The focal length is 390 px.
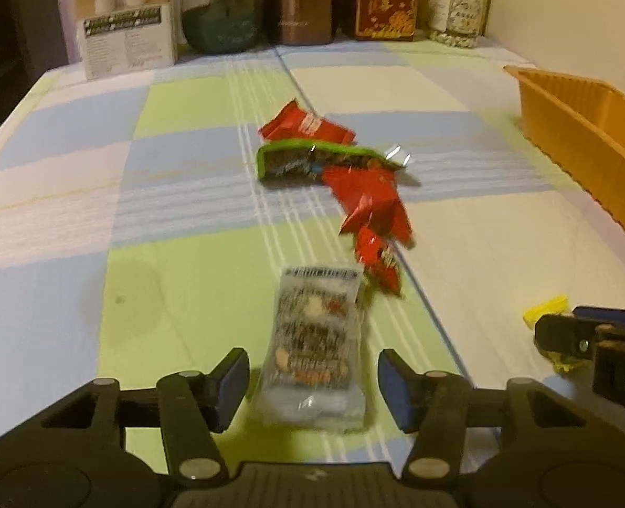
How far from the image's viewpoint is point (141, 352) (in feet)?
0.585

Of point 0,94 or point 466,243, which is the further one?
point 0,94

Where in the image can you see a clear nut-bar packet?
(315, 339)

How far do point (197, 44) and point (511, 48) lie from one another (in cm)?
58.0

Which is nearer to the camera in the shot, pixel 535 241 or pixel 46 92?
pixel 535 241

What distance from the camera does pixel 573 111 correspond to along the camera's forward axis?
0.864 feet

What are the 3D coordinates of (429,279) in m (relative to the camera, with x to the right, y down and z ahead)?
(0.067, 0.014, 0.219)

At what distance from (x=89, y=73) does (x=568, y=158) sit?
1.931 ft

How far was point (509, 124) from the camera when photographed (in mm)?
377

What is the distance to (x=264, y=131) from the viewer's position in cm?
29.7

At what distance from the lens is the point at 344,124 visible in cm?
35.1

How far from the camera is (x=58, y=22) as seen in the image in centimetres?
64.7

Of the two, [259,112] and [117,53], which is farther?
[117,53]

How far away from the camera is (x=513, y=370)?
6.92 inches

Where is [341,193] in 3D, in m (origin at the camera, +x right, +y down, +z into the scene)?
(0.019, -0.039, 0.255)

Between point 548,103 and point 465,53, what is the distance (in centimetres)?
34.0

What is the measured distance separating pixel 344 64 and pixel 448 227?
0.326m

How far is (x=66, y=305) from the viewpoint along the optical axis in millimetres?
194
